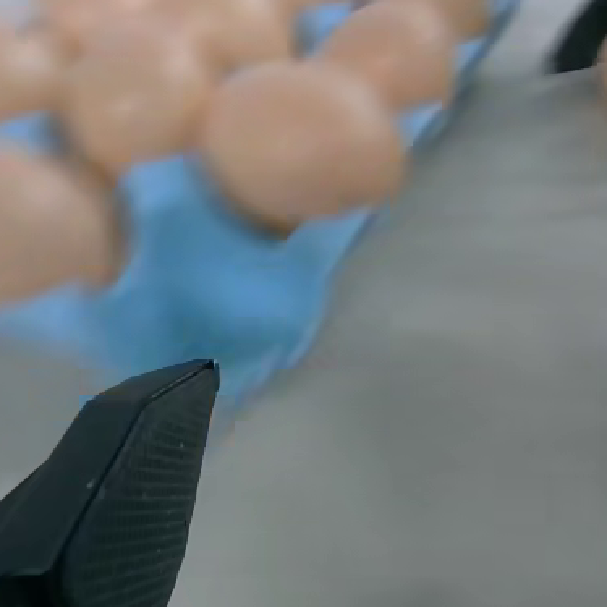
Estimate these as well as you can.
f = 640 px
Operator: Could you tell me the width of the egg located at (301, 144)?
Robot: ~4.7 cm
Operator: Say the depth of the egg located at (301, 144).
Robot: ~14.8 cm
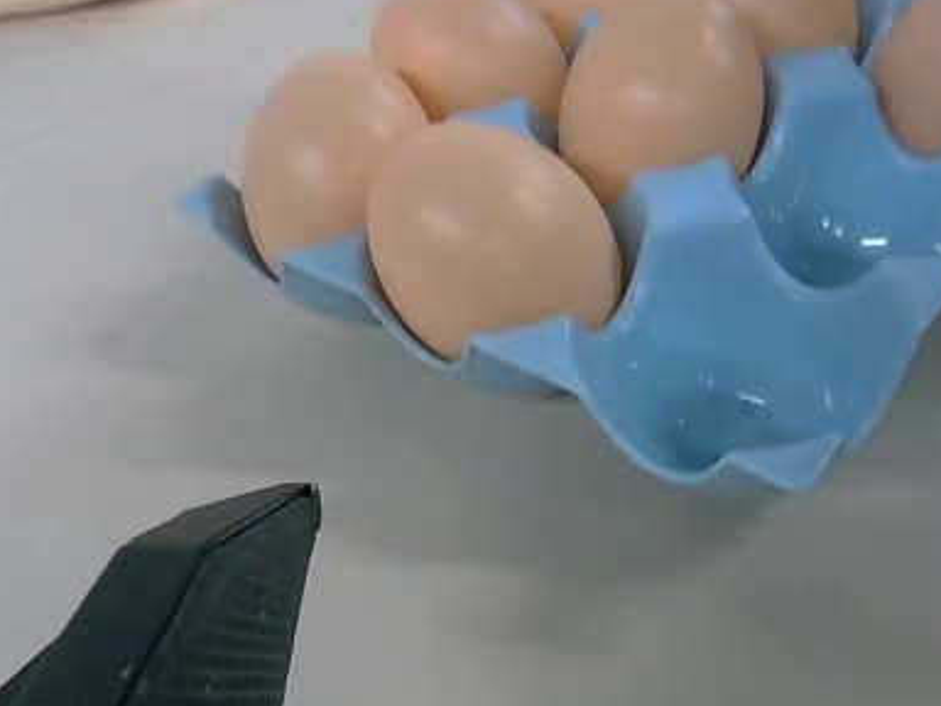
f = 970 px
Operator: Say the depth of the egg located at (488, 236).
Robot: ~15.4 cm
